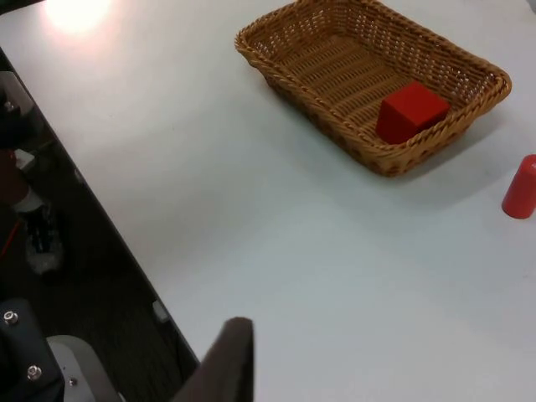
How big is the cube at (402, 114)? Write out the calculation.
Actual size: about 7.1 cm
Edge pixels: (376, 130), (437, 95)
Size in pixels = sqrt((437 - 376)^2 + (130 - 95)^2) = 70 px
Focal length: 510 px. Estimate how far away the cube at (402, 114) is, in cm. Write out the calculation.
Depth = focal length * actual size / size in pixels = 510 * 7.1 / 70 = 51.7 cm
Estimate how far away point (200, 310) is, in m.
0.445
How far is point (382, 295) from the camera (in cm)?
44.8
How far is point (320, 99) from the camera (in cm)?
55.0
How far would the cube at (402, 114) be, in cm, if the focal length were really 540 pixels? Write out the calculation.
Depth = focal length * actual size / size in pixels = 540 * 7.1 / 70 = 54.8 cm
